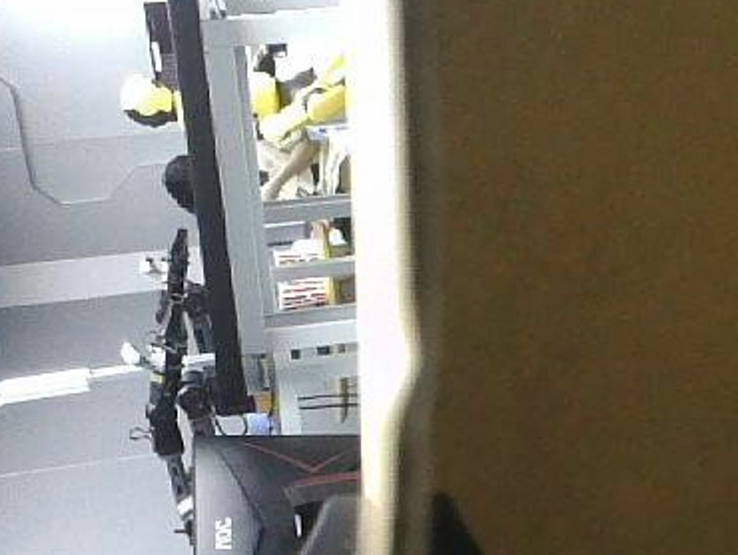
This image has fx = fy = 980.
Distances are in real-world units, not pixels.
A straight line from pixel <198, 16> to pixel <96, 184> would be 3.50 metres long.
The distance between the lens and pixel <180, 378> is 2.12 metres.
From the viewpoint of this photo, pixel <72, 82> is 4.86 metres away.
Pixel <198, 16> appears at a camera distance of 1.68 metres.
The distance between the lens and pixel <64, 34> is 4.78 metres.
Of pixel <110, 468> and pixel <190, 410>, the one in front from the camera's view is pixel <190, 410>.
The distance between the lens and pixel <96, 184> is 5.02 metres.
